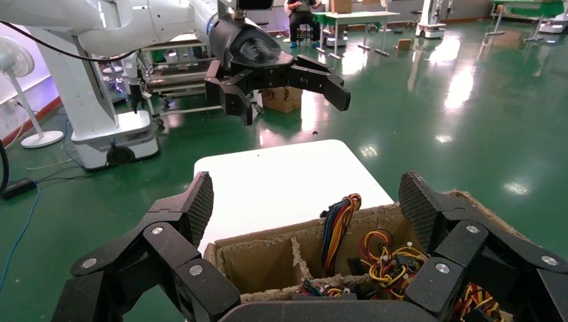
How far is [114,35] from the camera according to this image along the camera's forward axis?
0.539m

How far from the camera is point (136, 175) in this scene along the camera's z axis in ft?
7.418

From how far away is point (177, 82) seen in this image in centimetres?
290.1

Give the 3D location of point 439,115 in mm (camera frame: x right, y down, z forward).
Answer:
(1614, -511, 3076)

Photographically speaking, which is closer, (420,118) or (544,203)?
(544,203)

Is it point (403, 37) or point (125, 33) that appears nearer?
point (125, 33)

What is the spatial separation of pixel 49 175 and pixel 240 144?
1.523 metres

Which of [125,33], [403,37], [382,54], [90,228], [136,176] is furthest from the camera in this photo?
[403,37]

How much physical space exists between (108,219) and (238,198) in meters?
1.399

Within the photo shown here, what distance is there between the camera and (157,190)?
2094 mm

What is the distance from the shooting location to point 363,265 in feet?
1.211

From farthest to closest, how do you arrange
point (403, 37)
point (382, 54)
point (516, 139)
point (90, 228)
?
1. point (403, 37)
2. point (382, 54)
3. point (516, 139)
4. point (90, 228)

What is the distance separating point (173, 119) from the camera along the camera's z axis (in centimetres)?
313.4

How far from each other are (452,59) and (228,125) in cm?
415.7

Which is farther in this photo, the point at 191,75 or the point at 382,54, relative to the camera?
the point at 382,54

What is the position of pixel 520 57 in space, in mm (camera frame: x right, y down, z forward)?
(3977, -1815, 4925)

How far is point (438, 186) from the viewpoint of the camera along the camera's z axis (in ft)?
6.813

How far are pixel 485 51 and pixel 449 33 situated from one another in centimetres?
177.6

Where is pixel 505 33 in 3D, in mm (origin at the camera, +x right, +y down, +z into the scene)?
(5029, -2989, 6646)

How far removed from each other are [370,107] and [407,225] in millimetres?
3004

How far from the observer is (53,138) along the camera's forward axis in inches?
109.37

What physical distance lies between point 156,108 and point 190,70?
64.4 centimetres

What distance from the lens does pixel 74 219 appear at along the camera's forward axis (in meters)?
1.868
